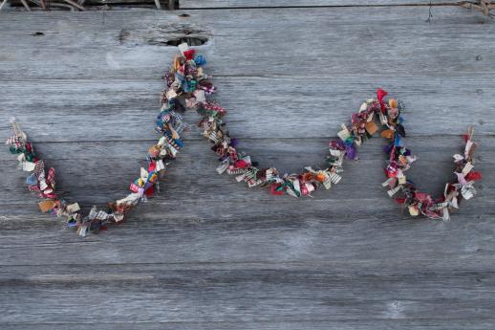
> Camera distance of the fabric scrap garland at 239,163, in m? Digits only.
1.86
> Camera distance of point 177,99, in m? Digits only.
1.86
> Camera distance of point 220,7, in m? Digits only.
1.88
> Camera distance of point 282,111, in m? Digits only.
1.90
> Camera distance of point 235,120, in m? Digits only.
1.90
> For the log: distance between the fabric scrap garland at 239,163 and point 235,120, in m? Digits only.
0.12
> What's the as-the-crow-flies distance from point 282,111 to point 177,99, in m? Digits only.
0.29
